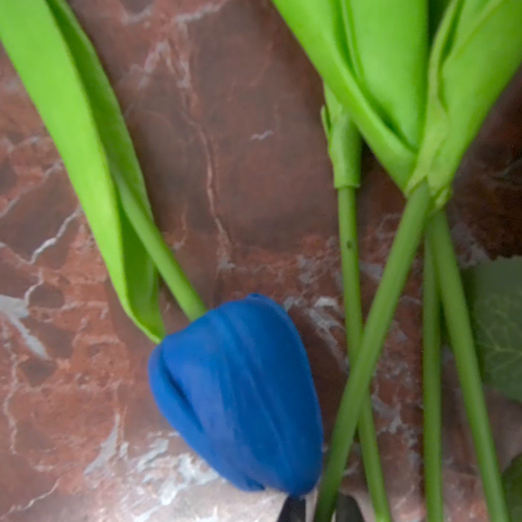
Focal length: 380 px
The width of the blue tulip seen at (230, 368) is 31 millimetres.
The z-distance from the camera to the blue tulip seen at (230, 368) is 75 millimetres.
